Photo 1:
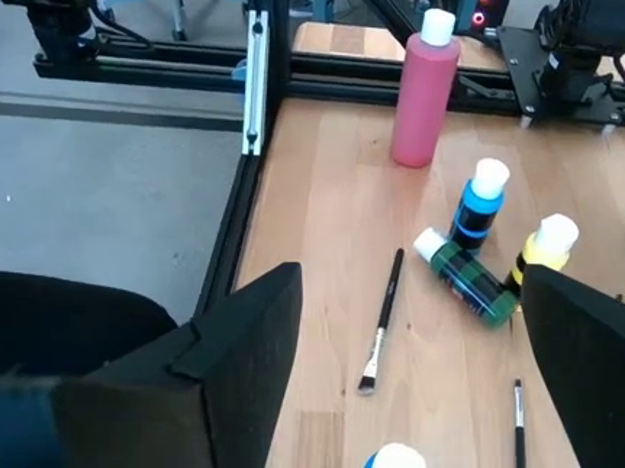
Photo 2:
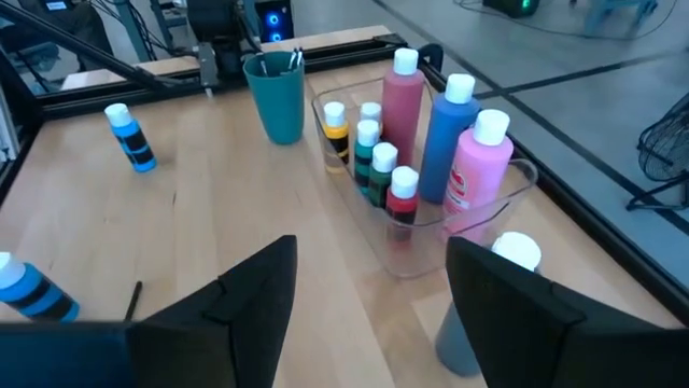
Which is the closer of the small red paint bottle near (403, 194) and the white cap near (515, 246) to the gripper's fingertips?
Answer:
The white cap
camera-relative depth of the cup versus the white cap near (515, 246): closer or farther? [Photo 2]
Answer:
Farther
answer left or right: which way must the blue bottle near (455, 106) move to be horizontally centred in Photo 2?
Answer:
Left
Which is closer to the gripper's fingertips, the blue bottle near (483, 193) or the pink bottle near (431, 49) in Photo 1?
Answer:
The blue bottle
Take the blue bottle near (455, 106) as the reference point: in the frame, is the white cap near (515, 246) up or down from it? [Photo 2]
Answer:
Down
